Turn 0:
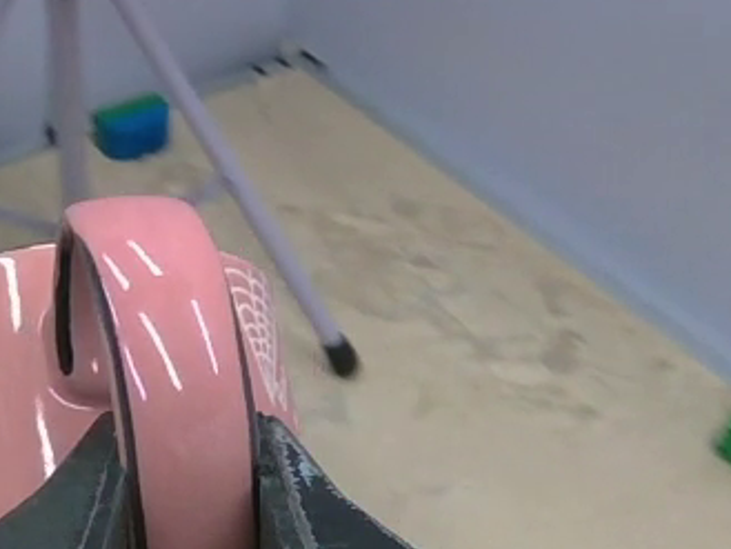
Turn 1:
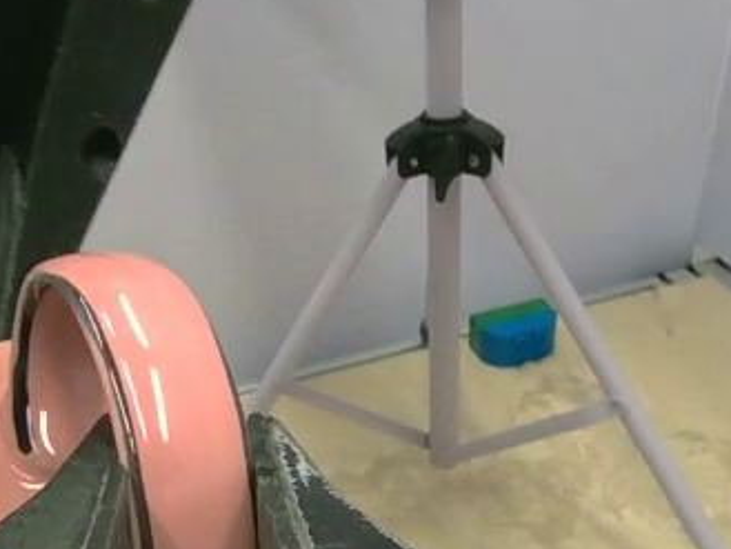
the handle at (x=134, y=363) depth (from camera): 12 centimeters.
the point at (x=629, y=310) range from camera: 85 centimeters.
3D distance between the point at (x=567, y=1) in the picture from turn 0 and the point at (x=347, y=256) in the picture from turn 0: 24 centimeters.
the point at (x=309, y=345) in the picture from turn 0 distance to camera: 67 centimeters.
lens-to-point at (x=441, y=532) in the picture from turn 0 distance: 58 centimeters.
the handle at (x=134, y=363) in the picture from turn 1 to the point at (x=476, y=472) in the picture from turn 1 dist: 59 centimeters.
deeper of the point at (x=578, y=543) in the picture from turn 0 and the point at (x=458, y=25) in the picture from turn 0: The point at (x=458, y=25) in the picture from turn 0.
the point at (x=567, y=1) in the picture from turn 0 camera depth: 74 centimeters.
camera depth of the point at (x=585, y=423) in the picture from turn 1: 72 centimeters.
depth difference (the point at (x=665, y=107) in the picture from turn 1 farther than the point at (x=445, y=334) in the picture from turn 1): 25 centimeters.
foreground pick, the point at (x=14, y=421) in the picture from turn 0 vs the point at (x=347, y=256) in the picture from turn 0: The point at (x=14, y=421) in the picture from turn 0.
